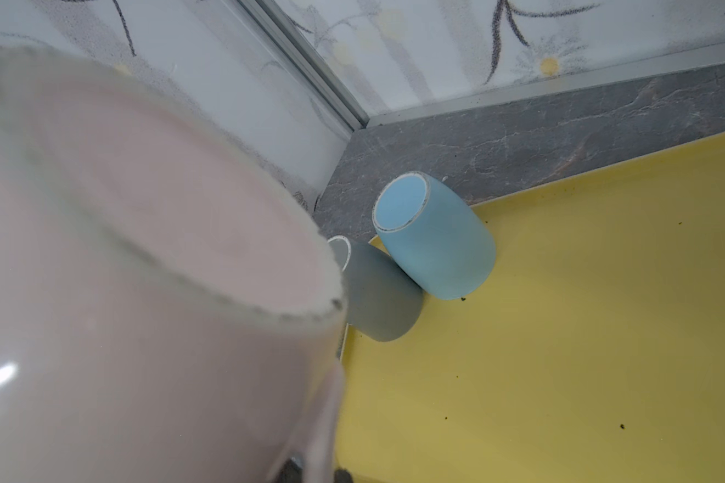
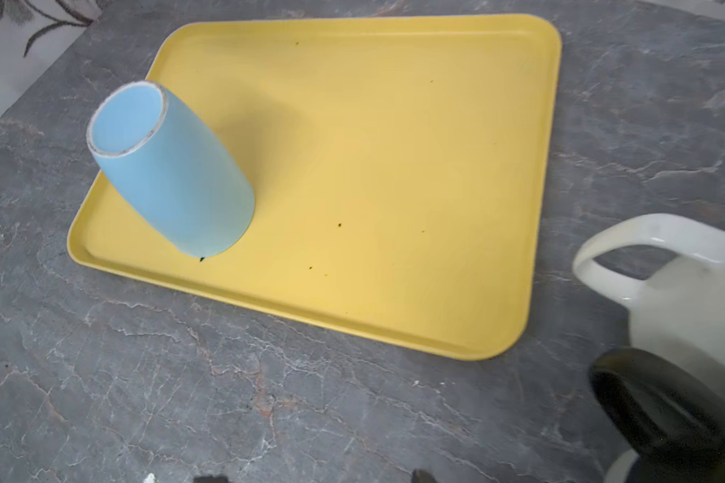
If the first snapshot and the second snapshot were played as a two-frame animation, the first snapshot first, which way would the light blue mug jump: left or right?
left
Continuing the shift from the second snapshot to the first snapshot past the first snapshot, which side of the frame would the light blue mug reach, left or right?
right
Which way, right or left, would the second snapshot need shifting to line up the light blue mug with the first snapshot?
right
